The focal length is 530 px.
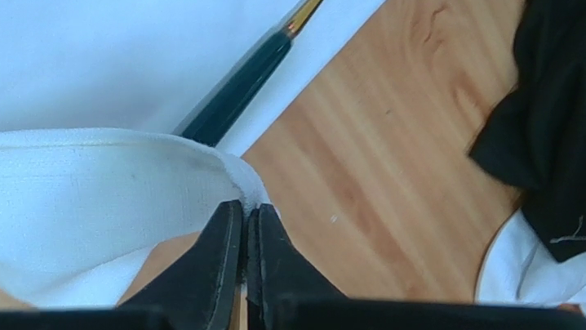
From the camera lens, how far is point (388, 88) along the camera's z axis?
0.289 meters

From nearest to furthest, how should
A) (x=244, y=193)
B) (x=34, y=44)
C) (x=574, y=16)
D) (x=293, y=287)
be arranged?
(x=293, y=287)
(x=244, y=193)
(x=34, y=44)
(x=574, y=16)

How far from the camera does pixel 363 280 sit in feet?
1.004

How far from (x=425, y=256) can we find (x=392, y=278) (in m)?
0.025

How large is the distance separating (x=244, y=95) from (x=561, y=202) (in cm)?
19.8

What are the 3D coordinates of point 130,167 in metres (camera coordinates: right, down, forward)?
(-0.045, 0.001, 0.141)

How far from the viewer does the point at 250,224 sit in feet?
0.403

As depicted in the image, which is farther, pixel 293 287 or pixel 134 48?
pixel 134 48

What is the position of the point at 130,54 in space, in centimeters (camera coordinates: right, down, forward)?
(-7.0, -4.7, 21.8)

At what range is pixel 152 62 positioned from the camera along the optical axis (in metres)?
0.224

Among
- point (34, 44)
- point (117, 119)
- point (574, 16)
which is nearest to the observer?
point (34, 44)

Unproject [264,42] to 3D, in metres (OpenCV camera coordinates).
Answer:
(-0.014, -0.058, 0.247)

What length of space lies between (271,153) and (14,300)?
0.134 metres

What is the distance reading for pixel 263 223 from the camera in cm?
12.0

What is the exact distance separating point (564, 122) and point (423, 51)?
0.295 ft

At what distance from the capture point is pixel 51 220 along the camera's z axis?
0.479 feet

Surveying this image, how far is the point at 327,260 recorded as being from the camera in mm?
291

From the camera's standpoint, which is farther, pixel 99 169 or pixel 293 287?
pixel 99 169

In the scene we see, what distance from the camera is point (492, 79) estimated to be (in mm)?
324

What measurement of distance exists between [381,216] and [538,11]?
150mm

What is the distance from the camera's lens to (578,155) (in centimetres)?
30.5

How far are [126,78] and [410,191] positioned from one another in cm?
17.3

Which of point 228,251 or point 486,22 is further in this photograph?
point 486,22
